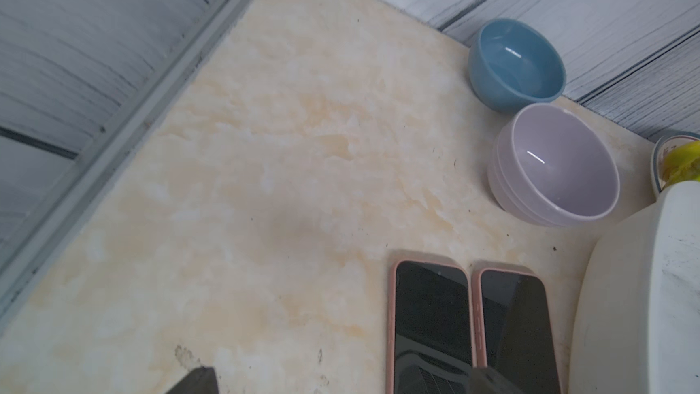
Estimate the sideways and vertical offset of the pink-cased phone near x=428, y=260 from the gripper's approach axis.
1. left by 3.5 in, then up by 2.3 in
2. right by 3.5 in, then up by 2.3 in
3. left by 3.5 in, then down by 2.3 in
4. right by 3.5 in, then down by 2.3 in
4.

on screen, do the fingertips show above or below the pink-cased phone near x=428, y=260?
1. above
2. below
2.

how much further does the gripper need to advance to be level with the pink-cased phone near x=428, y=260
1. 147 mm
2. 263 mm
1.

